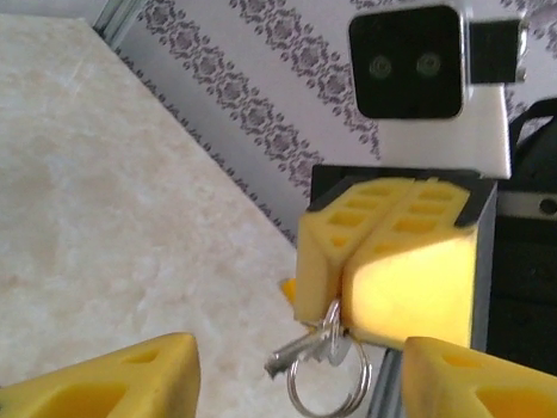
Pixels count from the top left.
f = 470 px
The camera sees point [91, 376] at a depth of 7 cm.
From where the picture was taken, point [85, 67] is about 67 cm away.
In camera coordinates, point [302, 80] has a depth of 73 cm.
The camera is separated from point [474, 380] by 7 cm.
Between point [56, 391] and point [496, 86], the one more in the foreground is point [56, 391].
